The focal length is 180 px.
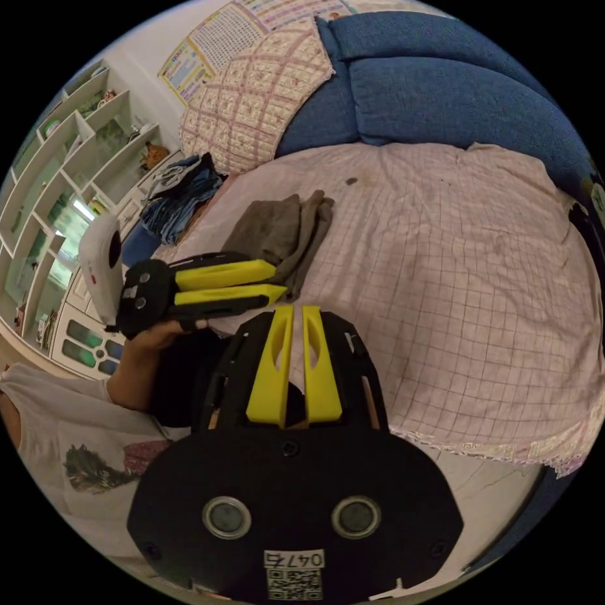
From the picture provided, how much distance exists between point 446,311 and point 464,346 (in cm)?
4.3

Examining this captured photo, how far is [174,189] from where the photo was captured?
588 millimetres

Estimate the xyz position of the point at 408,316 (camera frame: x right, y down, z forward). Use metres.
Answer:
(0.117, 0.014, 0.181)

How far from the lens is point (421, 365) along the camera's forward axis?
15.4 centimetres

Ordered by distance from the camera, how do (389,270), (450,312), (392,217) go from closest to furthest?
(450,312)
(389,270)
(392,217)

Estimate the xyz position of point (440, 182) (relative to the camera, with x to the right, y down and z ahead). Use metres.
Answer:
(0.258, -0.230, 0.239)

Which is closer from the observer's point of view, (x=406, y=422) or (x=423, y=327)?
(x=406, y=422)

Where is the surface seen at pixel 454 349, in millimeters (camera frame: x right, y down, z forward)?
(156, 46, 143)

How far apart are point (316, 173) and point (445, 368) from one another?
50.4 centimetres

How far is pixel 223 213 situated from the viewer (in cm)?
55.2

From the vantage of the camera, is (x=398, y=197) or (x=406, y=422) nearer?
(x=406, y=422)

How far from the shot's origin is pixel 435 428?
0.12m

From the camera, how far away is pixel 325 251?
0.27m

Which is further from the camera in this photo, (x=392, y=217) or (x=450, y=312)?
(x=392, y=217)

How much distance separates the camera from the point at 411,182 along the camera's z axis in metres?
0.27

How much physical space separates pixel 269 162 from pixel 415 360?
790mm

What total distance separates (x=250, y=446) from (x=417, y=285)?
0.22 metres

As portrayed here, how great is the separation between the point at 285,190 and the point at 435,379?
0.51 m

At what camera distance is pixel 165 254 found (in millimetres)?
696

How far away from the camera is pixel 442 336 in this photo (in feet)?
0.51

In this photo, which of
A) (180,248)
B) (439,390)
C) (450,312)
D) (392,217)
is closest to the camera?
(439,390)

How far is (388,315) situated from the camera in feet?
0.63

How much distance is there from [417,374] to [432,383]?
1.9cm
